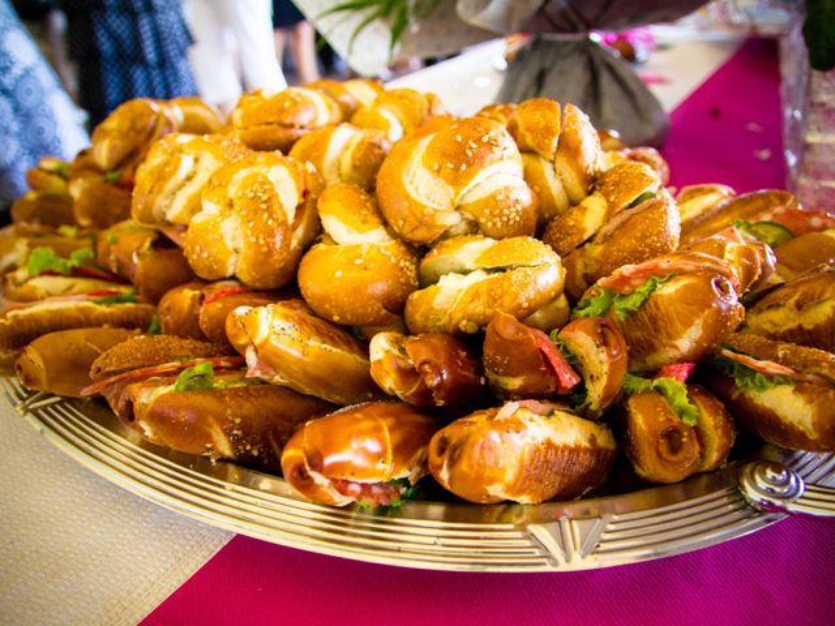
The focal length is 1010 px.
1. What's the z-distance of pixel x=553, y=318 from the camera? In m, please.
0.529 m
2. Q: distance between the braided pretzel roll at x=522, y=454 and the knotted bread roll at x=457, y=184? In m, please.
0.154 m
3. What's the depth to the pretzel bread roll at x=219, y=417? In m, please.
0.513 m
4. Could you work out the distance between the green lettuce leaf at x=667, y=393 and the pretzel bread roll at x=219, y=417? In m, please.
0.224 m
5. Now determine: the braided pretzel roll at x=522, y=454 or the knotted bread roll at x=457, y=184, which is farther from the camera?
the knotted bread roll
6. Estimate how far from the lens the green lettuce leaf at x=667, y=393 is. In m, please.
0.485 m
7. What's the range from the camera to pixel x=281, y=194? In m, please.
0.566 m
